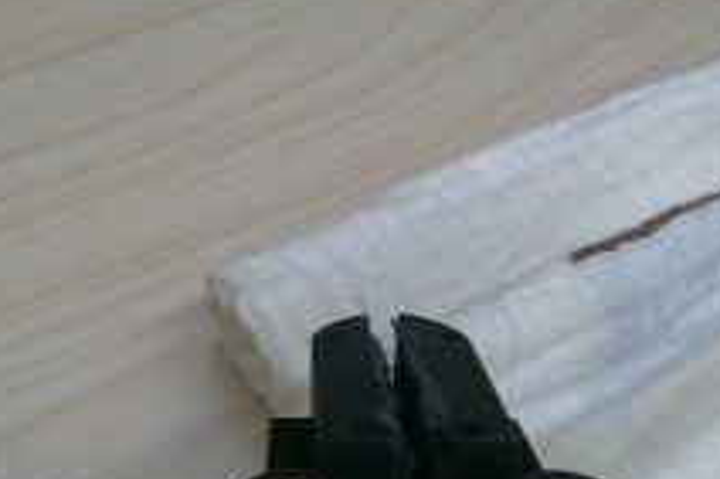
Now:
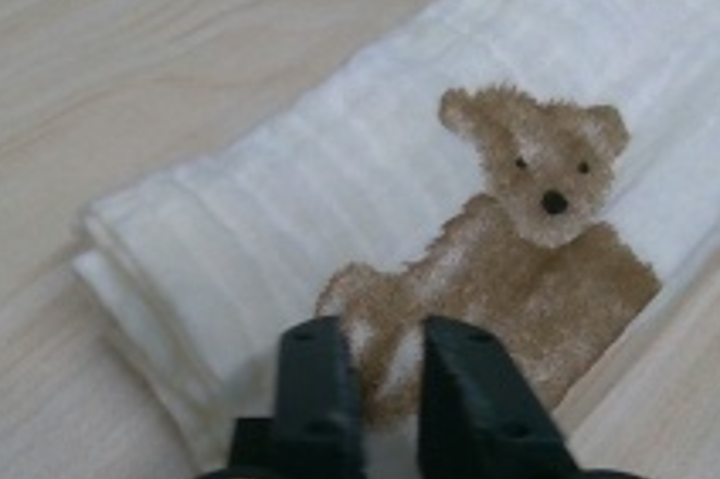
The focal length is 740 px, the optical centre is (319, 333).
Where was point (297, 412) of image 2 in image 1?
on the gripper
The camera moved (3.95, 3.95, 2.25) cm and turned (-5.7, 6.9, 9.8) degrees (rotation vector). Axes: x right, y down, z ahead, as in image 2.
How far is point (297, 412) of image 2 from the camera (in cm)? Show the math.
Same point in image 1: it moves with the camera, so can't triangulate
Depth ≈ 8.0 cm
